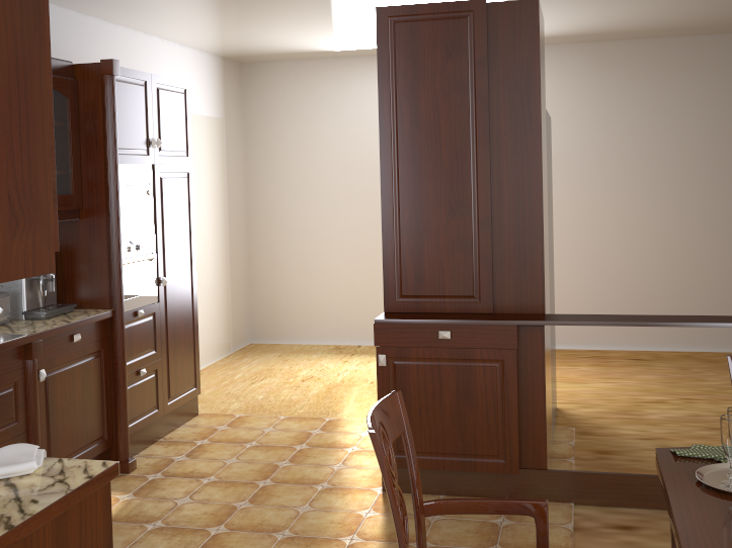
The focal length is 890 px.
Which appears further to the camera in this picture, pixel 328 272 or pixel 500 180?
pixel 328 272

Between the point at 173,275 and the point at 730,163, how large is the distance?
4.36 meters

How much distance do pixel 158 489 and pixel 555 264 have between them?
4.08 metres

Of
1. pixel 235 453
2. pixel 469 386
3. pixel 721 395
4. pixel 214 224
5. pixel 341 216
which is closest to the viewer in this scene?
pixel 469 386

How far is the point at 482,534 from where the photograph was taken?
363 cm

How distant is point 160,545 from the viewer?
11.8ft

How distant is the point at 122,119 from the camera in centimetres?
452

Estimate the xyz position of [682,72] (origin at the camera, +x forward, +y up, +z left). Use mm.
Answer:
(6869, 1566, -2457)

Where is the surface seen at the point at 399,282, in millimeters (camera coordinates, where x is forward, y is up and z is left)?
(4126, -38, -153)

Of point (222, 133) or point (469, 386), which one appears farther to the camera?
point (222, 133)

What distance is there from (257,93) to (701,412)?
4.43 m

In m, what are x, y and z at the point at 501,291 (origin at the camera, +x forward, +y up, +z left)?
(4.04, -0.08, -0.61)

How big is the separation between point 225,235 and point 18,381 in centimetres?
372

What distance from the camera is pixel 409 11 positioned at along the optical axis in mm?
3963

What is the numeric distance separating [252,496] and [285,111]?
4.28 m

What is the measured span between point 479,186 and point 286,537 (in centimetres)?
169

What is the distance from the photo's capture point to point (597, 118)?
278 inches

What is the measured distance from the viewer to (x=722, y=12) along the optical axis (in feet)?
19.1

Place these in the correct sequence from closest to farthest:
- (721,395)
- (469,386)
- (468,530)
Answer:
(468,530), (469,386), (721,395)

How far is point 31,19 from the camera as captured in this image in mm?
1710

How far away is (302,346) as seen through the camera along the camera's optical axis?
7.70 m

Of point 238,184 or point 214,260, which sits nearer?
point 214,260

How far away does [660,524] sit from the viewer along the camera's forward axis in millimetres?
3709
